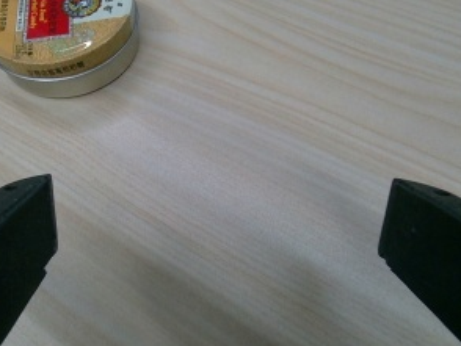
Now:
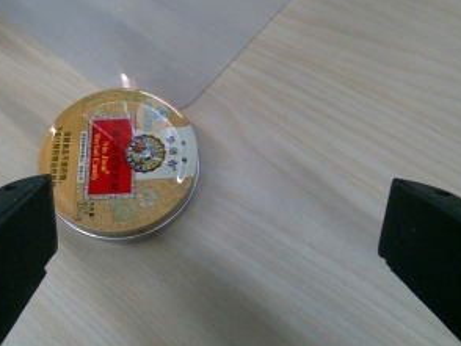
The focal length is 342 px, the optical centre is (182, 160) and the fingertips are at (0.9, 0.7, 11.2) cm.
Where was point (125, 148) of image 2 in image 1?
[62, 2]
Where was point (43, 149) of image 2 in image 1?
out of view
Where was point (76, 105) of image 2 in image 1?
out of view
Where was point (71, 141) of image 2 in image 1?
[9, 2]
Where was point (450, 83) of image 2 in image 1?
out of view
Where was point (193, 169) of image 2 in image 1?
[128, 10]
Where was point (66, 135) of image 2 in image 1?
out of view
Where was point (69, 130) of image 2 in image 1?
out of view
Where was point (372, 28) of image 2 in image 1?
out of view
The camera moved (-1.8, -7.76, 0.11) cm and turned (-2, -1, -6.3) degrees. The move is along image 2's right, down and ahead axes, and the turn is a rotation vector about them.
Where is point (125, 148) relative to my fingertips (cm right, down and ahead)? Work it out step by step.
In image 1: (62, 2)
Lens distortion: small
With the camera's turn undone = (62, 2) rotated by (2, 1, 6.3) degrees = (85, -24)
Parallax in y = -24 - 148 = -172 px
Pixels from centre = -24 - 160 = -184 px
Depth = (focal length · move down - pixels from centre · move ahead) / parallax = (342 · (-7.76) - (-184) · 0.11) / (-172) = (-2653.92 - (-20.24)) / (-172) = -2633.68 / (-172) = 15.3 cm
Right of the camera = (x - centre x) · depth / focal length = (125 - 182) · 15.3 / 342 = -2.6 cm
Down from the camera = (y - centre y) · depth / focal length = (148 - 160) · 15.3 / 342 = -0.5 cm
Offset = (right, down, depth) - fingertips = (-2.6, -0.5, 15.3) - (0.9, 0.7, 11.2) = (-3.5, -1.2, 4.1) cm
If I closed now, would that point be between the fingertips? no
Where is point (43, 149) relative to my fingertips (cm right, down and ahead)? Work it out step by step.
In image 1: out of view, so can't triangulate
Depth by eye ≈ 15.0 cm
Right of the camera = (x - centre x) · depth / focal length = (43 - 182) · 15.0 / 342 = -6.1 cm
Down from the camera = (y - centre y) · depth / focal length = (149 - 160) · 15.0 / 342 = -0.5 cm
Offset = (right, down, depth) - fingertips = (-6.1, -0.5, 15.0) - (0.9, 0.7, 11.2) = (-7.0, -1.2, 3.8) cm
If I closed now, would that point be between the fingertips? no
